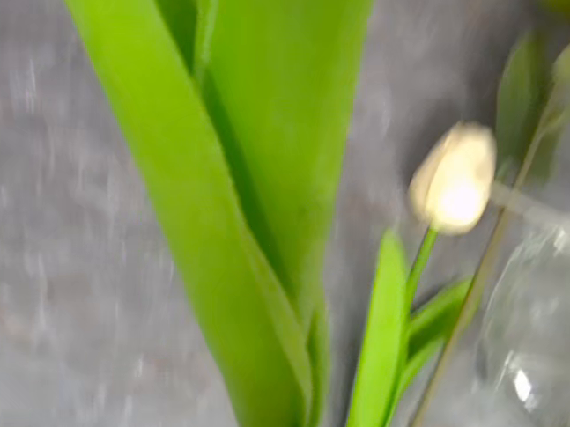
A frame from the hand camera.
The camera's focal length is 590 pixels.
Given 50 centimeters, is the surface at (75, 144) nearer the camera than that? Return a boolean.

true

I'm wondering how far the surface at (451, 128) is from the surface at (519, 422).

Looks like 140 millimeters.

